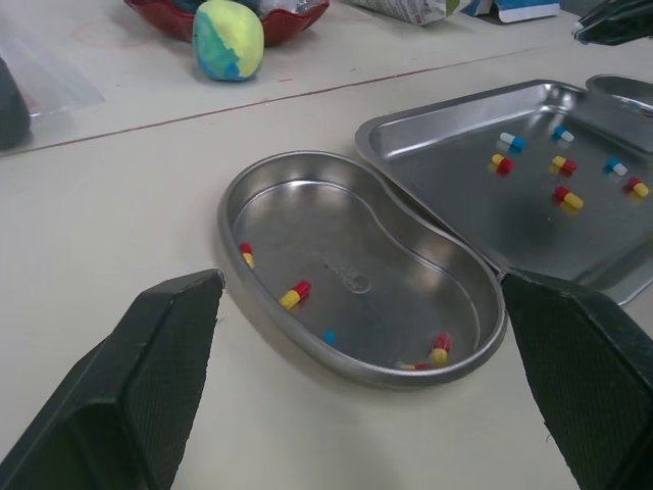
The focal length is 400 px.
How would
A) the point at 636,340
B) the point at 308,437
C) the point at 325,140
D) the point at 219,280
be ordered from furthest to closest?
the point at 325,140
the point at 308,437
the point at 219,280
the point at 636,340

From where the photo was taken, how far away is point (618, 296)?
0.21 m

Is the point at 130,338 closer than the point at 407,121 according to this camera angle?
Yes

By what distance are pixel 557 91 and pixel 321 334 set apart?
396 millimetres

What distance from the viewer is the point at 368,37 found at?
0.52 metres

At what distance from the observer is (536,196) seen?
30.8 centimetres

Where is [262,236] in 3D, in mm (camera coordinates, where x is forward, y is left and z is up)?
(240, 39, 6)

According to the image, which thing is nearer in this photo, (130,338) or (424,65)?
(130,338)

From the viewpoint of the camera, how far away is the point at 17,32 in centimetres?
40.8

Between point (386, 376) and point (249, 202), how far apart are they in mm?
139

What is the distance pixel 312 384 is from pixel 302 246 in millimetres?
90

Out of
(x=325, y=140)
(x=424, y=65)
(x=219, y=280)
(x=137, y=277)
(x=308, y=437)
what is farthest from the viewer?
(x=424, y=65)

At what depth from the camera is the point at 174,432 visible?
2.86 inches

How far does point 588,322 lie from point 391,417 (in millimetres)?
114

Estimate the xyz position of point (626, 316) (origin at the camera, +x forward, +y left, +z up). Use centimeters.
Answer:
(6.9, -5.2, -1.2)

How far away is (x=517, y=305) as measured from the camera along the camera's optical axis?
9.2 cm

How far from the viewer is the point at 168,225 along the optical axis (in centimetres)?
23.4

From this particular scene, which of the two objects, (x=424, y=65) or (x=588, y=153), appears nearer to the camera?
(x=588, y=153)

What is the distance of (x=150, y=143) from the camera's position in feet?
0.96

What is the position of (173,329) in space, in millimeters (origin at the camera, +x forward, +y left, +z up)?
(73, 28, -15)

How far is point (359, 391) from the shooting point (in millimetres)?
172

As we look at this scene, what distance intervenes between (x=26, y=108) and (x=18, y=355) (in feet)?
0.61
